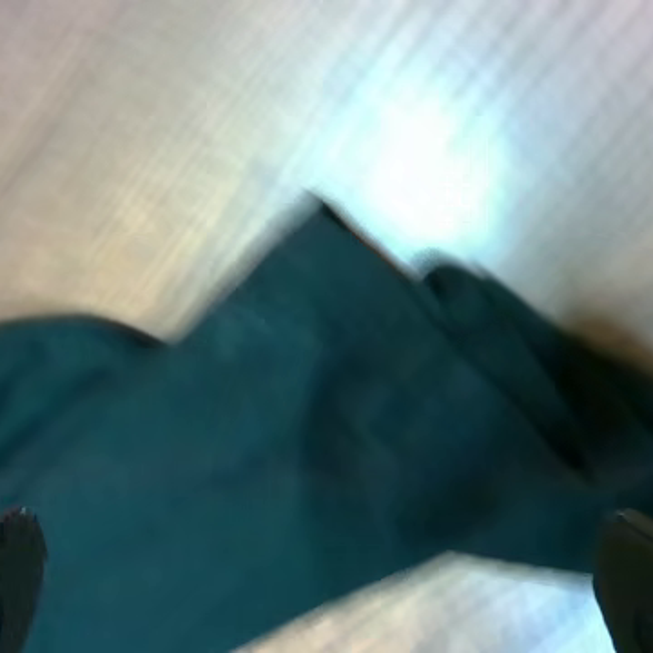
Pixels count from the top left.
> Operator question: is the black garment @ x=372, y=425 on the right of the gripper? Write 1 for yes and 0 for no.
1
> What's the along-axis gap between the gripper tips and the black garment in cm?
11.9
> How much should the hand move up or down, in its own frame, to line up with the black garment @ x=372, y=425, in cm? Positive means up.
-5.9
